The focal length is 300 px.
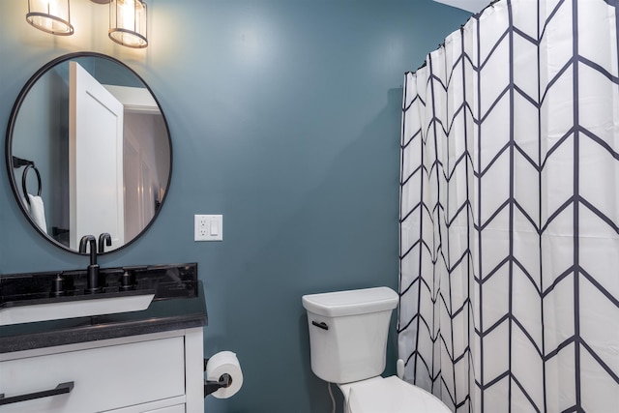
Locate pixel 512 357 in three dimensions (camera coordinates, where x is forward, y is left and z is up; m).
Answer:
(1.08, -0.72, -0.54)

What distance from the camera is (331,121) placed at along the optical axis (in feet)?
5.30

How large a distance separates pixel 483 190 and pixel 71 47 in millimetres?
1730

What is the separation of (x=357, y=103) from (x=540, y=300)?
1.21m

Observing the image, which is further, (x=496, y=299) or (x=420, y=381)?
(x=420, y=381)

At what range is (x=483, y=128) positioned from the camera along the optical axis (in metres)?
1.17

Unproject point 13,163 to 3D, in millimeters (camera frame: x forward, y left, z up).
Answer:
(1143, 1120, 161)

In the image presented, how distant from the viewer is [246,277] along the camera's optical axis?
1465 mm

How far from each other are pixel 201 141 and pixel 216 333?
0.90 metres

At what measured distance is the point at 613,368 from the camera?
2.68 ft

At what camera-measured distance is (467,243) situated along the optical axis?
4.24 feet

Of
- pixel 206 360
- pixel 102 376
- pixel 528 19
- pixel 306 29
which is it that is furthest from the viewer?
pixel 306 29

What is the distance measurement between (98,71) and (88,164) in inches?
15.5

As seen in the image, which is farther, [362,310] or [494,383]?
[362,310]

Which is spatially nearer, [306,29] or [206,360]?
[206,360]

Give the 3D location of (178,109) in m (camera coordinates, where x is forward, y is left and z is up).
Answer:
(1.37, 0.59, 0.44)

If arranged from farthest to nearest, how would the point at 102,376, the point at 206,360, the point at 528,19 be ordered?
the point at 206,360
the point at 528,19
the point at 102,376

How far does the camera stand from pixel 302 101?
5.13ft

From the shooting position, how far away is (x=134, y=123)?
1308 mm

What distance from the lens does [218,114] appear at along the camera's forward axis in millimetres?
1423

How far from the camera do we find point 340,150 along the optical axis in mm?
1632

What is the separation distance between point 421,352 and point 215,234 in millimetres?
1238

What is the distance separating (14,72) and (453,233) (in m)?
1.89
